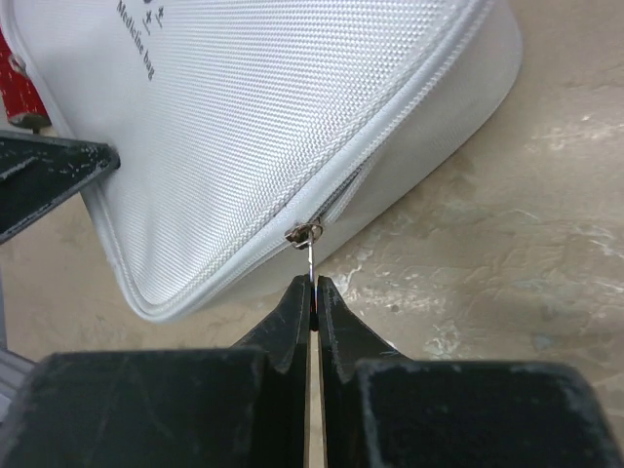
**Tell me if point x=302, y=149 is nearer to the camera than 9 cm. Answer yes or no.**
No.

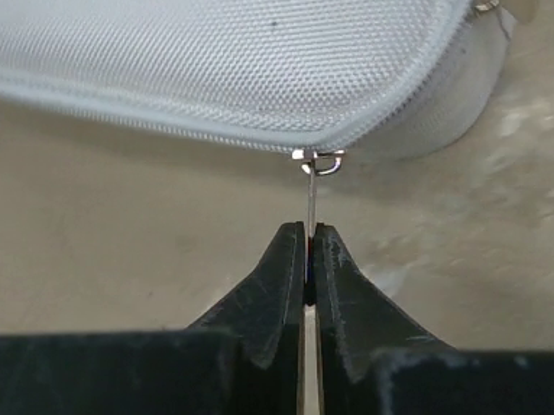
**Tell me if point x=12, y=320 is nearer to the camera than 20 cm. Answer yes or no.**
No.

